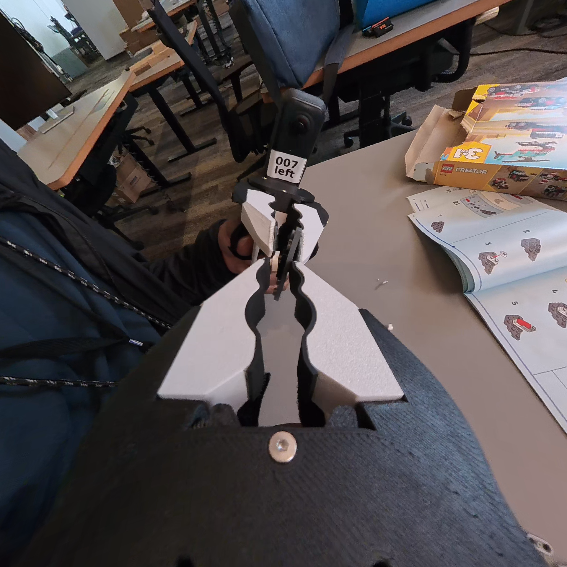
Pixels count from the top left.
So how far away from us is the lego box located at (506, 147) in this picture? Use a full sentence.
The depth at the lego box located at (506, 147) is 326 mm.

Next: point (28, 129) or the grey table located at (383, 306), which is closer to the camera? Use a full sentence.
Of point (28, 129) and the grey table located at (383, 306), nearest the camera position is the grey table located at (383, 306).

I'd like to know the distance between the lego box located at (506, 147) and the grey table located at (383, 306). Use a full sentence.
A straight line from the lego box located at (506, 147) to the grey table located at (383, 306) would be 277 mm long.

What's the range from the camera to point (488, 242)? Use a full sentence.
From the lens, point (488, 242) is about 282 mm away.

I want to know how far point (138, 300) is from the camera. Use a full sentence.
In this image, the depth of point (138, 300) is roughly 329 mm.

